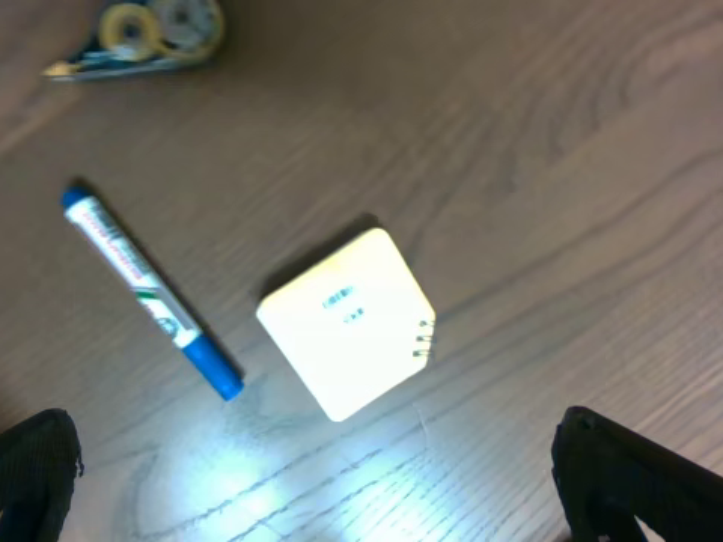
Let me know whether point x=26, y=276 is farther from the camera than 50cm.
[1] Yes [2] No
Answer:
[2] No
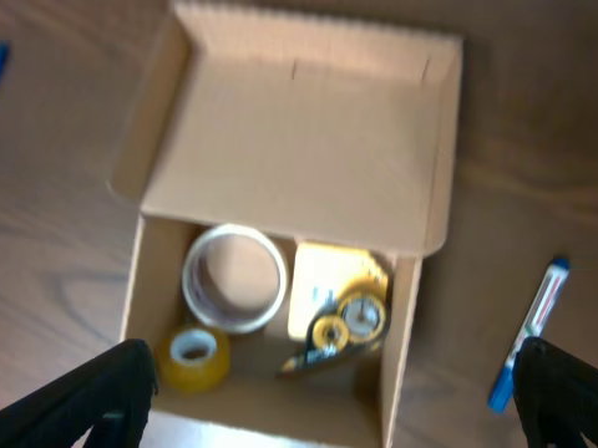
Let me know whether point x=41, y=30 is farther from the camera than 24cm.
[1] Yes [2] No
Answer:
[1] Yes
